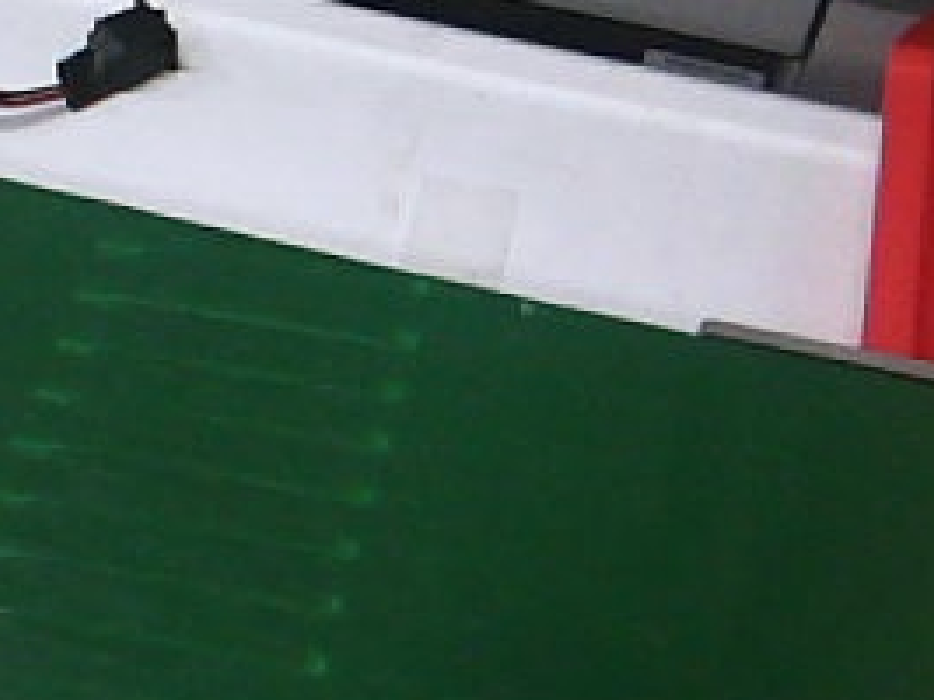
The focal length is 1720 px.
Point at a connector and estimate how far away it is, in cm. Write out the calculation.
Pixel: (131, 43)
Endpoints: (59, 80), (170, 28)
Span in the image = √((170 - 59)² + (80 - 28)²) = 123 px
Physical span ≈ 3.9 cm
Depth = focal length · physical span / span in the image = 1720 · 3.9 / 123 = 54.5 cm
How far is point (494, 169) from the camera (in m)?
0.529
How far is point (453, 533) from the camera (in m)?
0.368
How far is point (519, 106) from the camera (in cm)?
54.5
